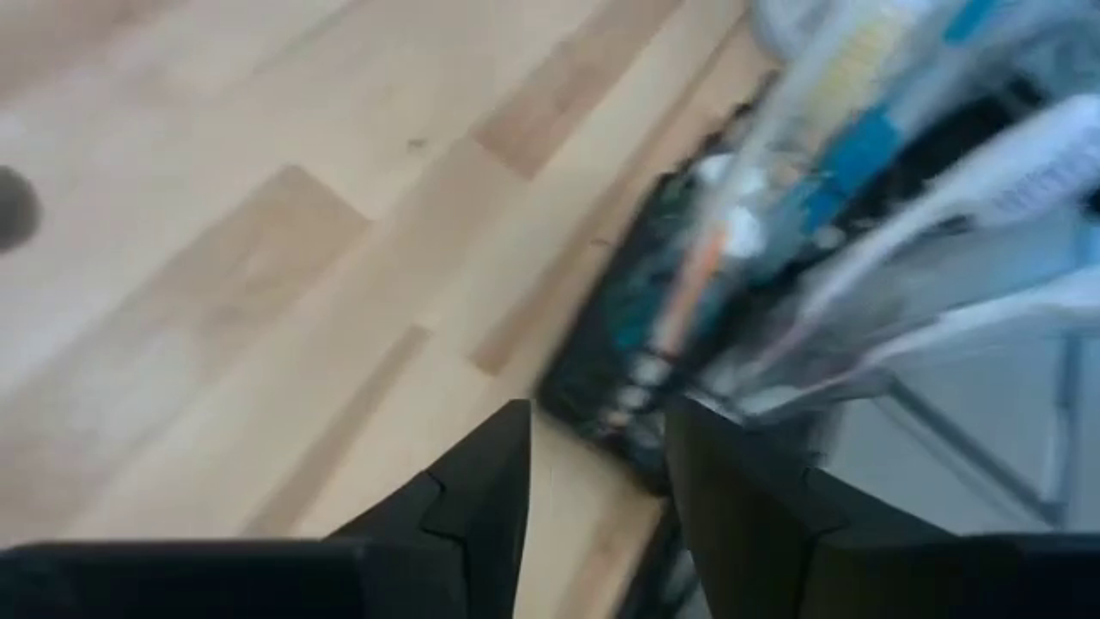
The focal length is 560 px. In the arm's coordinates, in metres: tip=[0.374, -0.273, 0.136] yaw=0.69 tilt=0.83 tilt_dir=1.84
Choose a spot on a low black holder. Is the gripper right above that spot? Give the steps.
Low black holder: at (600, 372)
Going straight down, the gripper lands at: (438, 482)
Offset right in the picture ~ 0.060 m
Offset up in the picture ~ 0.045 m
Picture right, in the arm's axes = (cos(yaw), sin(yaw)) = (cos(0.69), sin(0.69)) = (0.771, 0.637)
Picture up, in the arm's axes = (-sin(yaw), cos(yaw)) = (-0.637, 0.771)
Move = offset right * picture right + offset up * picture up = 0.060 * (0.771, 0.637) + 0.045 * (-0.637, 0.771) = (0.018, 0.073) m
Target = tip + move = (0.374, -0.273) + (0.018, 0.073) = (0.392, -0.200) m
Length of the move = sqrt(0.018**2 + 0.073**2) = 0.075 m
Lined up (within 0.02 m)? 0.075 >= 0.02, so no
